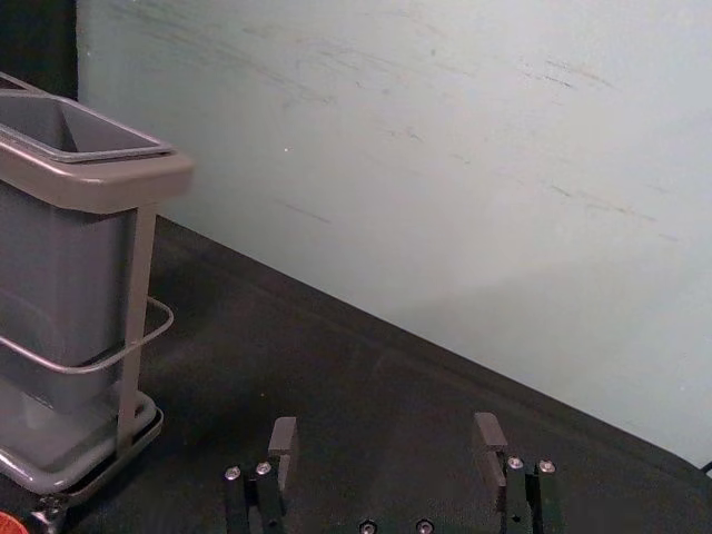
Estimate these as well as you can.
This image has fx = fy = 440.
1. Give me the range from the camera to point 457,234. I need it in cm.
68.6
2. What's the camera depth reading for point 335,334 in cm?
38.3
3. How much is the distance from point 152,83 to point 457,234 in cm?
58.7
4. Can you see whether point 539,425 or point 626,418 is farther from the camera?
point 626,418
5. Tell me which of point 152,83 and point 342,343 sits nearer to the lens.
point 342,343
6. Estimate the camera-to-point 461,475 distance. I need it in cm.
28.9
